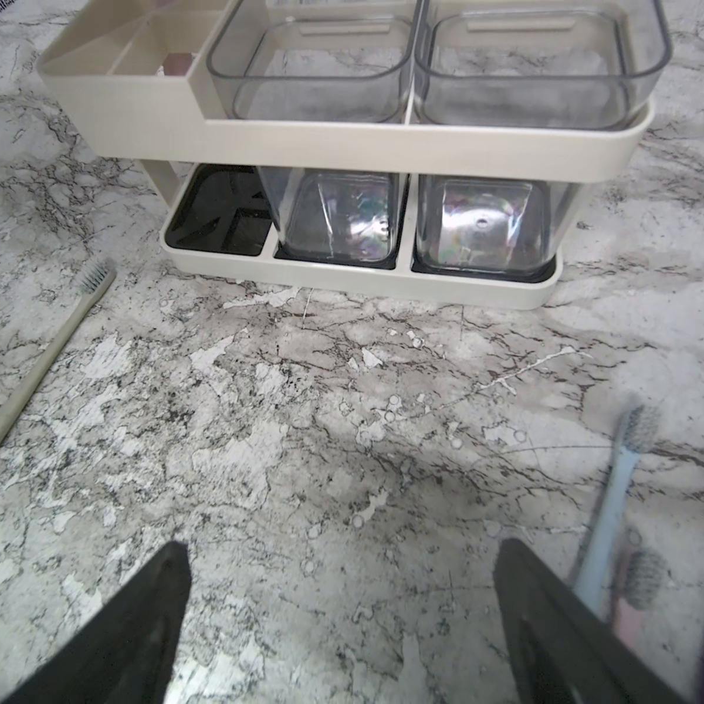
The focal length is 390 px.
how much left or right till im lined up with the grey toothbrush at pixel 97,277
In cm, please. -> Left 15.7 cm.
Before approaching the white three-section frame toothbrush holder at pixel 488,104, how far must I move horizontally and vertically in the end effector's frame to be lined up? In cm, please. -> Right 4.7 cm, up 9.5 cm.
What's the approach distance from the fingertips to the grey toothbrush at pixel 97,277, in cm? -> 17.5 cm.
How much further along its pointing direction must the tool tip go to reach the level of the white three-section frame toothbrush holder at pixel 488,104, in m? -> 0.087 m.
